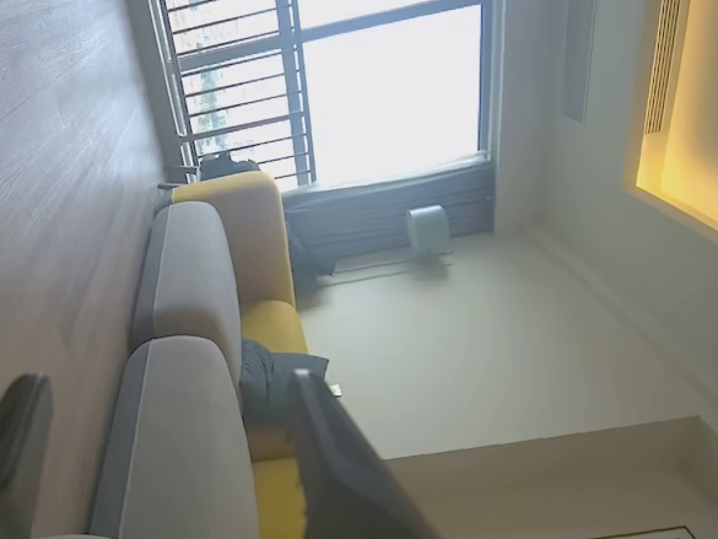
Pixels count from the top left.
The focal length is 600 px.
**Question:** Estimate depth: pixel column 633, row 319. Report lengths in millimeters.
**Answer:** The distance from the camera to pixel column 633, row 319 is 3484 millimeters.

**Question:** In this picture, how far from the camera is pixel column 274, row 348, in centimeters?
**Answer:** Looking through the camera, pixel column 274, row 348 is about 269.6 centimeters away.

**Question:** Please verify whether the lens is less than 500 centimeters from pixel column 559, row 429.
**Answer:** Yes.

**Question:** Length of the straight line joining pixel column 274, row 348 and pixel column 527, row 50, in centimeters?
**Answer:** Pixel column 527, row 50 lies at a distance from pixel column 274, row 348 of about 234.4 centimeters.

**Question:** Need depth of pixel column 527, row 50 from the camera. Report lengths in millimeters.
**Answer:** Looking through the camera, pixel column 527, row 50 is about 3875 millimeters away.

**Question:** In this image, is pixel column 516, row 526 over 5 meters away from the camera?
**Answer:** No.

